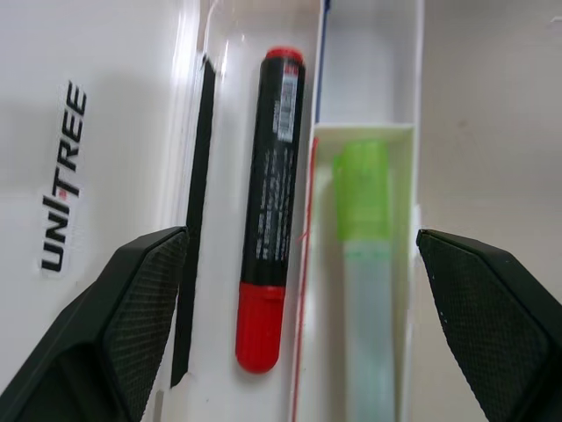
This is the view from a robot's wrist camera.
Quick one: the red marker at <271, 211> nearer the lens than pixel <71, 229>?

No.

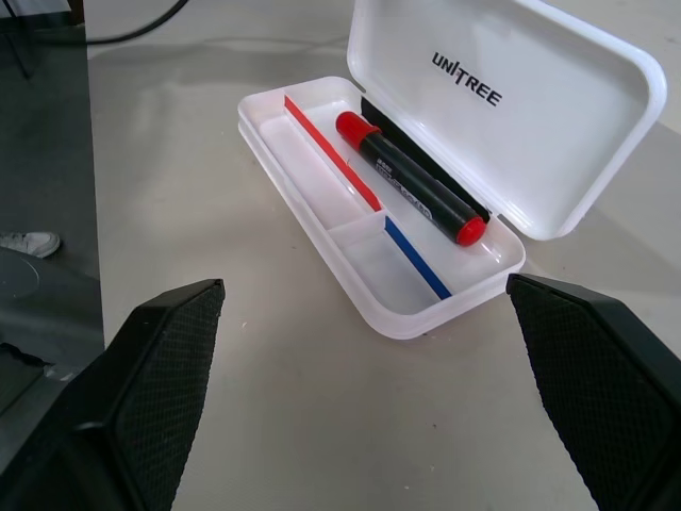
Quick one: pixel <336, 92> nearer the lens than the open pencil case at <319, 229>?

No.

